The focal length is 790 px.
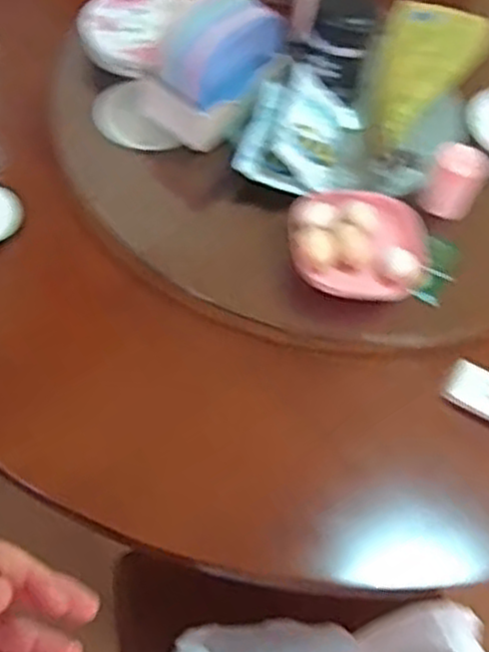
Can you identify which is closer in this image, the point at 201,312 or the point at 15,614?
the point at 15,614

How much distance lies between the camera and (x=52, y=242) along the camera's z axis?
89.2 centimetres

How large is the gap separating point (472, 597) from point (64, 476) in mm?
891

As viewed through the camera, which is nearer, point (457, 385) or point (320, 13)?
point (457, 385)

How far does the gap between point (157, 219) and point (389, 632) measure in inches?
21.44

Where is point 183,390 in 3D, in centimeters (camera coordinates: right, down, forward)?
(-7.2, 7.5, 92.5)

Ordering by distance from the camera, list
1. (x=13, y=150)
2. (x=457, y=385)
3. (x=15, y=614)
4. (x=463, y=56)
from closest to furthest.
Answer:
(x=15, y=614) < (x=457, y=385) < (x=13, y=150) < (x=463, y=56)

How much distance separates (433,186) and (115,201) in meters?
0.396

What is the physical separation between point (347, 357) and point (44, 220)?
38.4cm

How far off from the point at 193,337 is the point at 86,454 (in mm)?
197

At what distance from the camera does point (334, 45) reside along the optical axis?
3.234 feet

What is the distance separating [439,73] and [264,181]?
0.338 metres

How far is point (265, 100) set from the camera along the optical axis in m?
0.970

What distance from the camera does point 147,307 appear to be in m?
0.889

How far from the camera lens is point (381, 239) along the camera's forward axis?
0.920 meters

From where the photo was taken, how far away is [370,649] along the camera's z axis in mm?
867

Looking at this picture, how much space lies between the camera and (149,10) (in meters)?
1.057

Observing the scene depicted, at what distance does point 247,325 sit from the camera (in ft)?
2.953

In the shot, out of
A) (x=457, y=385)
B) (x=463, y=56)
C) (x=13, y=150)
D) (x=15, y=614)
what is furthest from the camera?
(x=463, y=56)

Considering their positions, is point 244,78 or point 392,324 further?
point 244,78

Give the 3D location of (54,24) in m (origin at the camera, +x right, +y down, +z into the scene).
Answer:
(-0.330, -0.524, 1.322)

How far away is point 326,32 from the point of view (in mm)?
991

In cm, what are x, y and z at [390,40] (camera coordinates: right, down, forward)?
(20.7, -40.6, 111.3)
